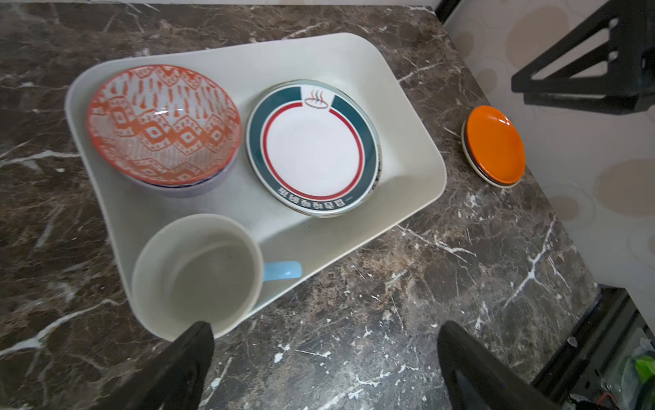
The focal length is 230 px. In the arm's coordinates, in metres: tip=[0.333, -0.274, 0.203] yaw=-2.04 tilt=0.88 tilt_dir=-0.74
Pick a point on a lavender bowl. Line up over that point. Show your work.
Lavender bowl: at (198, 184)
Spot straight below the gripper: (271, 313)
Error right in the image ≈ -0.084 m
Error up in the image ≈ 0.109 m
Image right, in the arm's axes = (cos(yaw), sin(yaw)) = (cos(-2.04), sin(-2.04)) = (-0.452, -0.892)
Image up, in the arm's axes = (-sin(yaw), cos(yaw)) = (0.892, -0.452)
Move = error right × image right + error up × image up = -0.084 × (-0.452, -0.892) + 0.109 × (0.892, -0.452) = (0.135, 0.026) m
Target = tip + move = (0.333, -0.274) + (0.135, 0.026) = (0.468, -0.248) m
Distance to move = √(0.135² + 0.026²) = 0.137 m
Lined up before moving (within 0.02 m)? 0.137 ≥ 0.02, so no
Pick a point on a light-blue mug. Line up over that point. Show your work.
Light-blue mug: at (198, 273)
Spot straight below the gripper: (271, 313)
Error right in the image ≈ -0.083 m
Error up in the image ≈ 0.040 m
Image right, in the arm's axes = (cos(yaw), sin(yaw)) = (cos(-2.04), sin(-2.04)) = (-0.452, -0.892)
Image up, in the arm's axes = (-sin(yaw), cos(yaw)) = (0.892, -0.452)
Move = error right × image right + error up × image up = -0.083 × (-0.452, -0.892) + 0.040 × (0.892, -0.452) = (0.073, 0.056) m
Target = tip + move = (0.333, -0.274) + (0.073, 0.056) = (0.406, -0.218) m
Distance to move = √(0.073² + 0.056²) = 0.092 m
Lined up before moving (within 0.02 m)? 0.092 ≥ 0.02, so no
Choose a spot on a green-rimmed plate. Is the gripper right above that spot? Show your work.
Green-rimmed plate: at (313, 149)
Spot straight below the gripper: (271, 313)
Error right in the image ≈ 0.040 m
Error up in the image ≈ 0.196 m
Image right, in the arm's axes = (cos(yaw), sin(yaw)) = (cos(-2.04), sin(-2.04)) = (-0.452, -0.892)
Image up, in the arm's axes = (-sin(yaw), cos(yaw)) = (0.892, -0.452)
Move = error right × image right + error up × image up = 0.040 × (-0.452, -0.892) + 0.196 × (0.892, -0.452) = (0.157, -0.124) m
Target = tip + move = (0.333, -0.274) + (0.157, -0.124) = (0.490, -0.398) m
Distance to move = √(0.157² + (-0.124)²) = 0.200 m
Lined up (within 0.02 m)? 0.200 ≥ 0.02, so no
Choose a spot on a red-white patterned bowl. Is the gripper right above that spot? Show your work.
Red-white patterned bowl: at (163, 120)
Spot straight below the gripper: (271, 313)
Error right in the image ≈ -0.132 m
Error up in the image ≈ 0.181 m
Image right, in the arm's axes = (cos(yaw), sin(yaw)) = (cos(-2.04), sin(-2.04)) = (-0.452, -0.892)
Image up, in the arm's axes = (-sin(yaw), cos(yaw)) = (0.892, -0.452)
Move = error right × image right + error up × image up = -0.132 × (-0.452, -0.892) + 0.181 × (0.892, -0.452) = (0.221, 0.036) m
Target = tip + move = (0.333, -0.274) + (0.221, 0.036) = (0.554, -0.238) m
Distance to move = √(0.221² + 0.036²) = 0.224 m
Lined up (within 0.02 m)? 0.224 ≥ 0.02, so no
